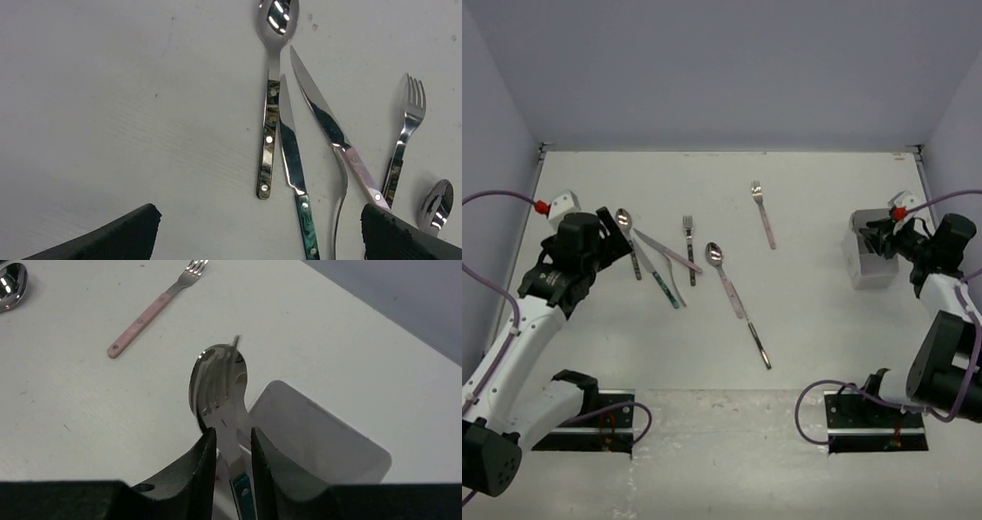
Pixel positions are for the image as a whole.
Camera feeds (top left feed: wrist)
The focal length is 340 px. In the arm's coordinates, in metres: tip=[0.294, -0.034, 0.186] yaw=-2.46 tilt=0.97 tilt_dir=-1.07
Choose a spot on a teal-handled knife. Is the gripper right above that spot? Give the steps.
Teal-handled knife: pixel (298, 196)
Going straight down, the gripper lands at: (212, 218)
Gap right in the picture ≈ 0.084 m
Gap up in the picture ≈ 0.022 m
Picture right, in the arm's axes = (cos(yaw), sin(yaw)) = (cos(-2.46), sin(-2.46)) = (-0.777, -0.630)
Picture up, in the arm's axes = (-sin(yaw), cos(yaw)) = (0.630, -0.777)
Move = gap right · picture right + gap up · picture up = 0.084 · (-0.777, -0.630) + 0.022 · (0.630, -0.777) = (-0.051, -0.070) m
New position = tip + move = (0.294, -0.034) + (-0.051, -0.070) = (0.243, -0.104) m
Length of the move = √((-0.051)² + (-0.070)²) = 0.087 m
Lined up (within 0.02 m)? 0.087 ≥ 0.02, so no
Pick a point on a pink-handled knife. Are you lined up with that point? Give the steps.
Pink-handled knife: pixel (338, 135)
Going straight down, the gripper lands at: (212, 218)
Gap right in the picture ≈ 0.126 m
Gap up in the picture ≈ 0.086 m
Picture right, in the arm's axes = (cos(yaw), sin(yaw)) = (cos(-2.46), sin(-2.46)) = (-0.777, -0.630)
Picture up, in the arm's axes = (-sin(yaw), cos(yaw)) = (0.630, -0.777)
Move = gap right · picture right + gap up · picture up = 0.126 · (-0.777, -0.630) + 0.086 · (0.630, -0.777) = (-0.044, -0.146) m
New position = tip + move = (0.294, -0.034) + (-0.044, -0.146) = (0.250, -0.180) m
Length of the move = √((-0.044)² + (-0.146)²) = 0.152 m
Lined up (within 0.02 m)? 0.152 ≥ 0.02, so no
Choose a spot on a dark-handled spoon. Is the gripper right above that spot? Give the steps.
Dark-handled spoon: pixel (270, 100)
Going straight down, the gripper lands at: (212, 218)
Gap right in the picture ≈ 0.052 m
Gap up in the picture ≈ 0.113 m
Picture right, in the arm's axes = (cos(yaw), sin(yaw)) = (cos(-2.46), sin(-2.46)) = (-0.777, -0.630)
Picture up, in the arm's axes = (-sin(yaw), cos(yaw)) = (0.630, -0.777)
Move = gap right · picture right + gap up · picture up = 0.052 · (-0.777, -0.630) + 0.113 · (0.630, -0.777) = (0.031, -0.121) m
New position = tip + move = (0.294, -0.034) + (0.031, -0.121) = (0.325, -0.155) m
Length of the move = √(0.031² + (-0.121)²) = 0.125 m
Lined up (within 0.02 m)? 0.125 ≥ 0.02, so no
